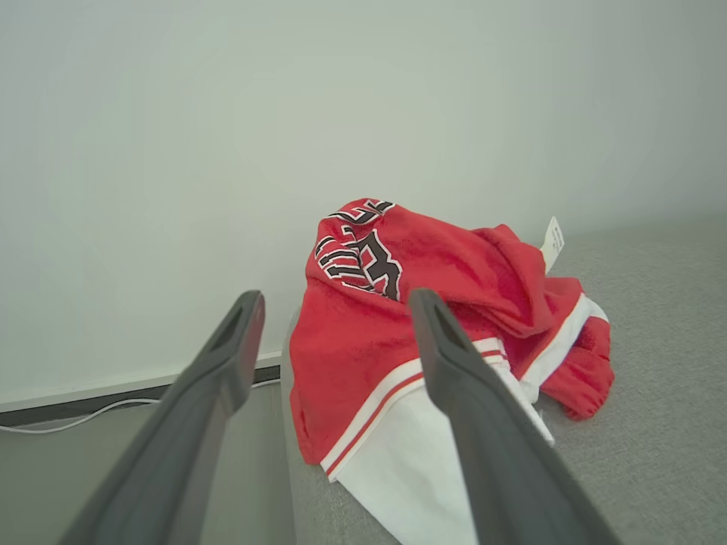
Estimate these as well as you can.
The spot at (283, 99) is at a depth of 43.1cm.
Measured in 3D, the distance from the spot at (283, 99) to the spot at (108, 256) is 31.6cm.
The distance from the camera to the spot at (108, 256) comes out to 47.6cm.
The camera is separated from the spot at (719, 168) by 65.8cm.
